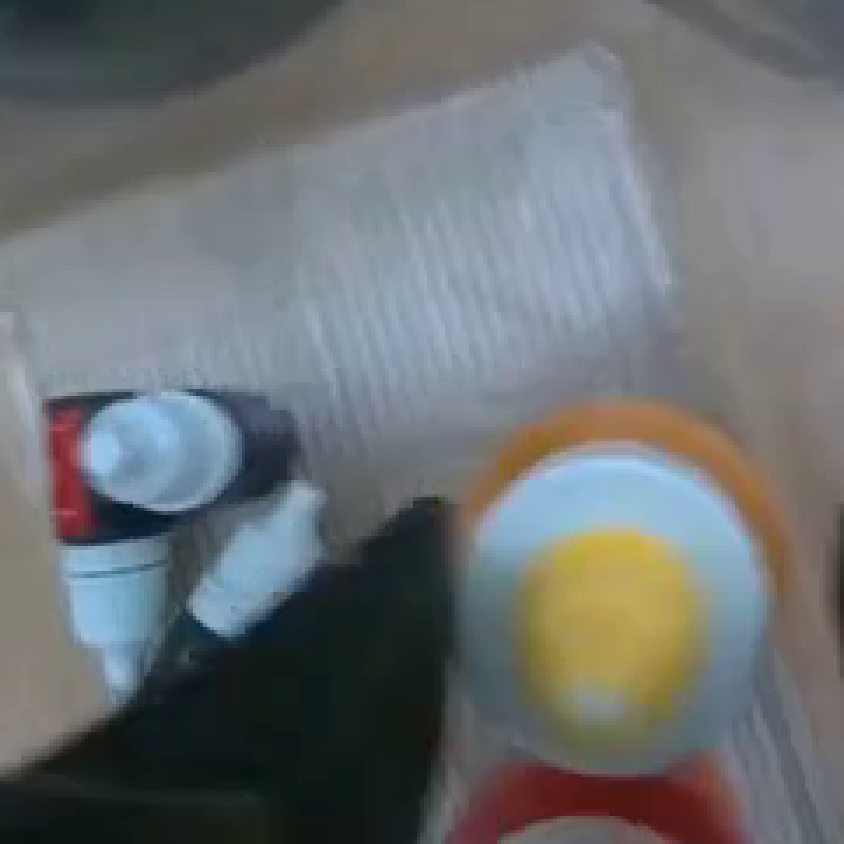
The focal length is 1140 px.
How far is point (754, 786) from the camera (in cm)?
19.1
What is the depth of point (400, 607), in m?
0.082
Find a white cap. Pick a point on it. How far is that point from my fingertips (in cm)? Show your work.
Where the fingertips would meet: pixel (655, 574), depth ≈ 10.9 cm
White cap: pixel (159, 450), depth ≈ 14.3 cm
Forward = object depth - fingertip depth = 14.3 - 10.9 = 3.4 cm
Right of the fingertips ≈ -5.9 cm
Down from the fingertips ≈ -1.0 cm
Distance = sqrt(forward^2 + right^2 + down^2) = sqrt(3.4^2 + (-5.9)^2 + (-1.0)^2) = 6.9 cm
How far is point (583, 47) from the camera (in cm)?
19.4
